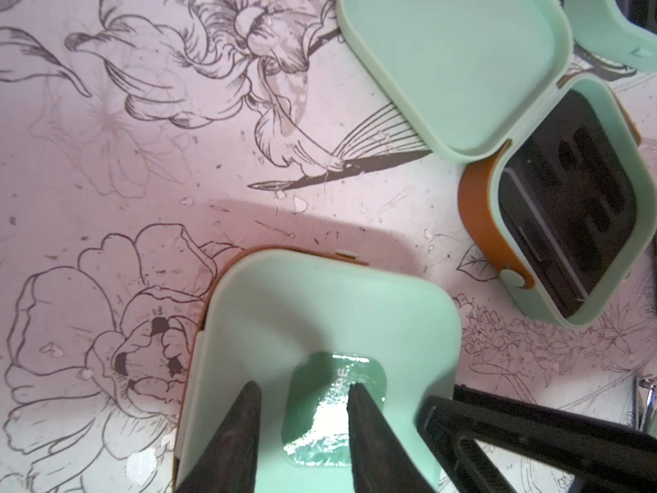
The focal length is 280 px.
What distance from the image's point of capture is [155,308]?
105 millimetres

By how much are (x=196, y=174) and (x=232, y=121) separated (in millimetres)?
26

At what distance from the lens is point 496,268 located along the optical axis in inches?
6.20

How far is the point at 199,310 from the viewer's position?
0.110 metres

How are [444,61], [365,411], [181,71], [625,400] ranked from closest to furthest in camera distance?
[365,411] → [181,71] → [444,61] → [625,400]

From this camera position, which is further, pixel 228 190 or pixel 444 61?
pixel 444 61

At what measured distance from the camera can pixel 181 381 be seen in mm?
109

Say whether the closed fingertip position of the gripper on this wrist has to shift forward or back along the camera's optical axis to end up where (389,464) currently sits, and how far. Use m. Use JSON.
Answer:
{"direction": "back", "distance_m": 0.033}

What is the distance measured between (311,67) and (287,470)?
0.153 m

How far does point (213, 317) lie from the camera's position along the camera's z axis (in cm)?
8.8

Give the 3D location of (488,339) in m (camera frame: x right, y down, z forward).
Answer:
(0.088, 0.049, 0.163)

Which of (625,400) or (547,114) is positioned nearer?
(547,114)

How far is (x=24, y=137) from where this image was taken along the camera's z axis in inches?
3.47

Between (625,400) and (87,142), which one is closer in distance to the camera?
(87,142)

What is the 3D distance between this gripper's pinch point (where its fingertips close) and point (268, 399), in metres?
0.013

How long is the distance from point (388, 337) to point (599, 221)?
0.501ft

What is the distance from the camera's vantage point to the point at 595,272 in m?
0.171

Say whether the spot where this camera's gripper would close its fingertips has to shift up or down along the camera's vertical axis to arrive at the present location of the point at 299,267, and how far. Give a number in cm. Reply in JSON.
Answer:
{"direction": "up", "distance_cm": 4.2}

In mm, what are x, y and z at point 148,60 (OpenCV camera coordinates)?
(-70, -68, 101)

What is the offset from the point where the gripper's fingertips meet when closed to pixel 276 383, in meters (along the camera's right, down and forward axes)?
(-0.010, -0.004, 0.001)

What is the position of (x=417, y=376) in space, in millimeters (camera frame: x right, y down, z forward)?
(35, 49, 116)

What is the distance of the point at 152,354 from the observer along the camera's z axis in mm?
105

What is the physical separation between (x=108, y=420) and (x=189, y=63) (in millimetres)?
136

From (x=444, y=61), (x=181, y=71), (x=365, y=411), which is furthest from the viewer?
(x=444, y=61)

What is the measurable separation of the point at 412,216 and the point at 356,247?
34mm

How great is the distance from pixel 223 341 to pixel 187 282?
0.111 ft

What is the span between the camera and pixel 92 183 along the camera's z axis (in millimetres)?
96
